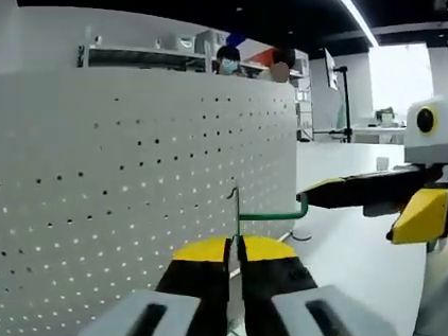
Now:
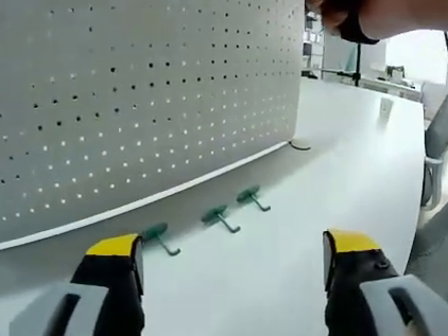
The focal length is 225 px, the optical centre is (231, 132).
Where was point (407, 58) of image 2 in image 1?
[394, 99]
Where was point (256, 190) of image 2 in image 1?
hidden
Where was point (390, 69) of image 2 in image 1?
[379, 114]
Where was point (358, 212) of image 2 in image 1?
[360, 299]
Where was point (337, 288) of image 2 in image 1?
on the gripper
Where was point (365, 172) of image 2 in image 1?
[366, 251]
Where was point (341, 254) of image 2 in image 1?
on the gripper
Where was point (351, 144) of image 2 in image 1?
[351, 221]
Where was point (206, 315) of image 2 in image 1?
out of view
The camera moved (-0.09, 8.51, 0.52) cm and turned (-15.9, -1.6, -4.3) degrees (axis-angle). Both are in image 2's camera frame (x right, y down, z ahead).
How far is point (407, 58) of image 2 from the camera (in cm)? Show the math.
Same point in image 1: (394, 99)
Lens distortion: too large to triangulate
Depth: about 367.2 cm
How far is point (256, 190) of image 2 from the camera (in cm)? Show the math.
Same point in image 1: hidden, so can't triangulate
Depth: about 35.5 cm
